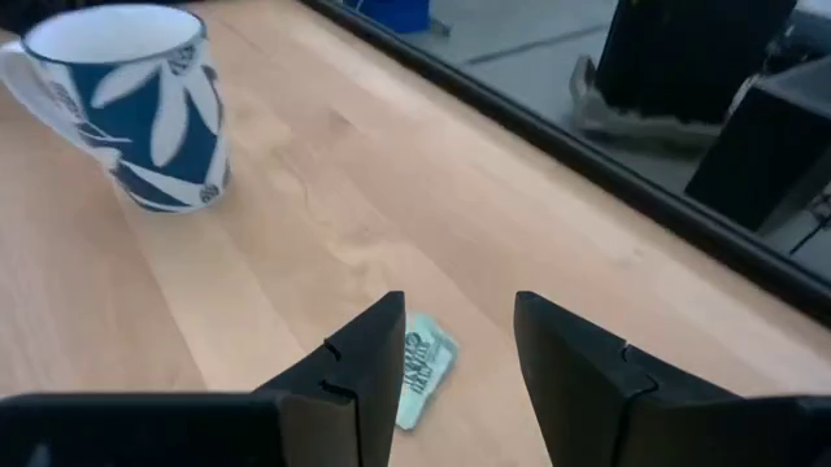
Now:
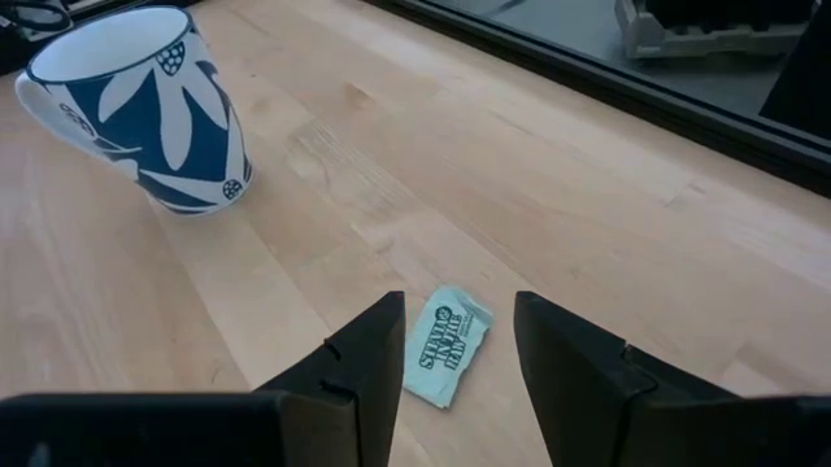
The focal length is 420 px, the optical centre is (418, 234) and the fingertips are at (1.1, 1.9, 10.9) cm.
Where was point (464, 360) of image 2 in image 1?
[430, 385]
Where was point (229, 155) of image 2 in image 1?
[213, 159]
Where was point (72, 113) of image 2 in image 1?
[62, 93]
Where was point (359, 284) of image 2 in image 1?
[332, 303]
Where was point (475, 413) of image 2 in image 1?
[438, 436]
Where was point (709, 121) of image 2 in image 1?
[649, 194]
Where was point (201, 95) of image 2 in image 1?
[201, 98]
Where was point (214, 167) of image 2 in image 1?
[198, 170]
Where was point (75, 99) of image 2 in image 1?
[74, 80]
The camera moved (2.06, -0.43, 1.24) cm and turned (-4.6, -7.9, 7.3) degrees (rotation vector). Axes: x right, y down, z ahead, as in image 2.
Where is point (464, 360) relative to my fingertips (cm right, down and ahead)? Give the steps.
Match in image 1: (430, 385)
Lens distortion: small
With the camera's turn undone = (430, 385) rotated by (4.6, 7.9, -7.3) degrees = (504, 344)
Parallax in x = 504 - 464 = 40 px
Pixels from centre = 504 - 418 = 86 px
Depth = (focal length * move right - pixels from centre * move ahead) / parallax = (420 * 2.06 - 86 * 1.24) / 40 = (865.2 - 106.64) / 40 = 758.56 / 40 = 19.0 cm
Right of the camera = (x - centre x) * depth / focal length = (464 - 418) * 19.0 / 420 = 2.1 cm
Down from the camera = (y - centre y) * depth / focal length = (360 - 234) * 19.0 / 420 = 5.7 cm
From the fingertips = (right, down, depth) - fingertips = (2.1, 5.7, 19.0) - (1.1, 1.9, 10.9) = (1.0, 3.8, 8.1) cm
If I closed now, would that point be between the fingertips? no
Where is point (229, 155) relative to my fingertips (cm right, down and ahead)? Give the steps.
Match in image 1: (213, 159)
Lens distortion: small
With the camera's turn undone = (213, 159) rotated by (4.6, 7.9, -7.3) degrees = (269, 151)
Parallax in x = 269 - 229 = 40 px
Pixels from centre = 269 - 418 = -149 px
Depth = (focal length * move right - pixels from centre * move ahead) / parallax = (420 * 2.06 - (-149) * 1.24) / 40 = (865.2 - (-184.76)) / 40 = 1049.96 / 40 = 26.2 cm
Right of the camera = (x - centre x) * depth / focal length = (229 - 418) * 26.2 / 420 = -11.8 cm
Down from the camera = (y - centre y) * depth / focal length = (155 - 234) * 26.2 / 420 = -4.9 cm
From the fingertips = (right, down, depth) - fingertips = (-11.8, -4.9, 26.2) - (1.1, 1.9, 10.9) = (-12.9, -6.8, 15.3) cm
If I closed now, would that point be between the fingertips? no
